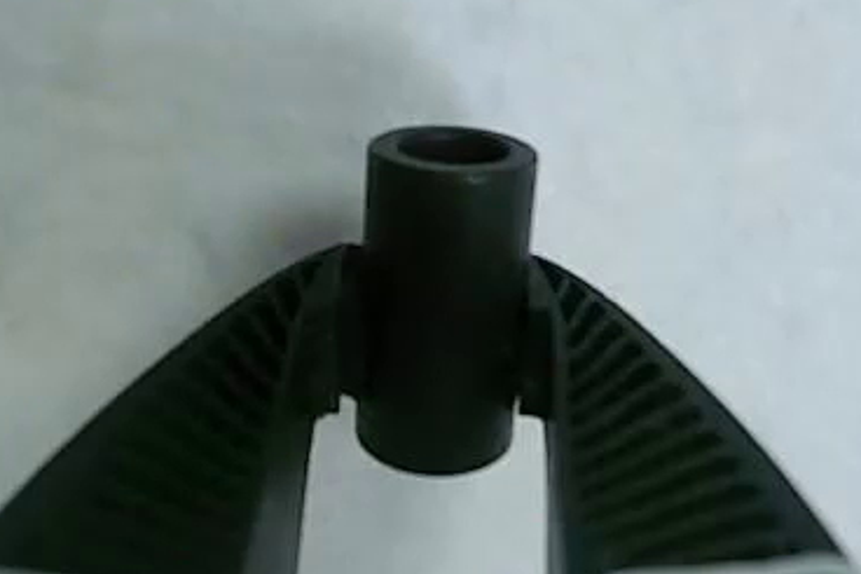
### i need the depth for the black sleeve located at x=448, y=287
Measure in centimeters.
Approximately 11.8 cm.

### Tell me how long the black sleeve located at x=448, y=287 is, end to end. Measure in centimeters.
Approximately 4.1 cm.

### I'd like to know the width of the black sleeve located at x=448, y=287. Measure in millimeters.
I'd put it at 19 mm.

